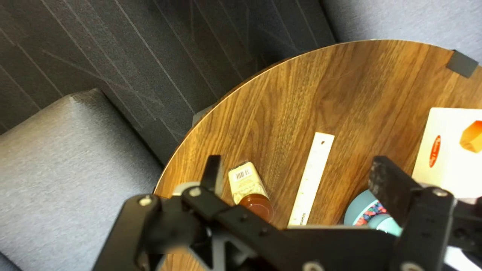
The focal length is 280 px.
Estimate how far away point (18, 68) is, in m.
1.277
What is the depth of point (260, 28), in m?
1.357
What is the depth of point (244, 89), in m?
0.396
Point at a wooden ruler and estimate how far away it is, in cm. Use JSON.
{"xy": [324, 139], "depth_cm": 43.8}
